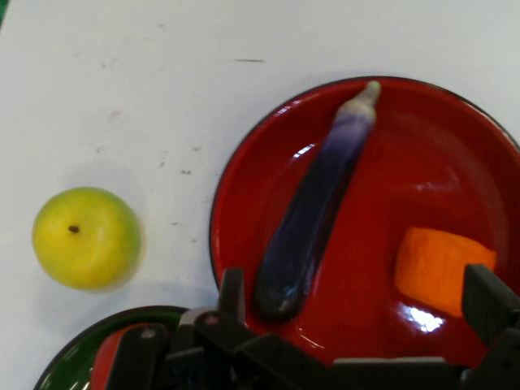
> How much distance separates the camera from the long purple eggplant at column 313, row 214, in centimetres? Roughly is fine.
37
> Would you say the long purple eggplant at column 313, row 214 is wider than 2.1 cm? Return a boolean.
true
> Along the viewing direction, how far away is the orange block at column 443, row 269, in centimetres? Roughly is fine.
32
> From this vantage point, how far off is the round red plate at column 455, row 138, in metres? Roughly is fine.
0.39
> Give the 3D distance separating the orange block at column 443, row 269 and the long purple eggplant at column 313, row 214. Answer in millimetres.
101
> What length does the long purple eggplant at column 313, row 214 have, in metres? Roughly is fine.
0.19
